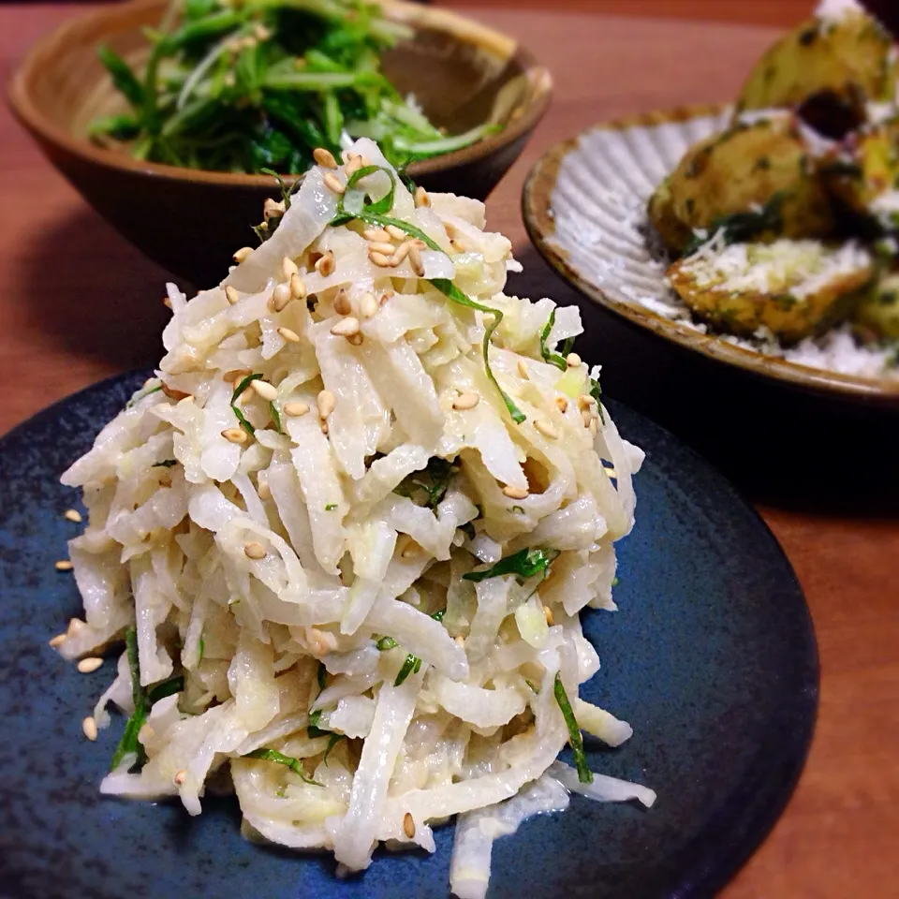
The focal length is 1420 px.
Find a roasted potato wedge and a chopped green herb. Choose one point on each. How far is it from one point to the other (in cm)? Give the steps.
Roasted potato wedge: at (773, 287), depth ≈ 29.9 cm
Chopped green herb: at (572, 732), depth ≈ 22.0 cm
Difference in the image plane ≈ 9.2 cm
Depth difference = 29.9 − 22.0 = 7.9 cm
Straight-line distance = √(difference in the image plane² + depth difference²) = √(9.2² + 7.9²) = 12.1 cm
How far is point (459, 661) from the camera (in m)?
0.216
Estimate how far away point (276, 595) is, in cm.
21.2
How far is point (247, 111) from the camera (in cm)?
33.1
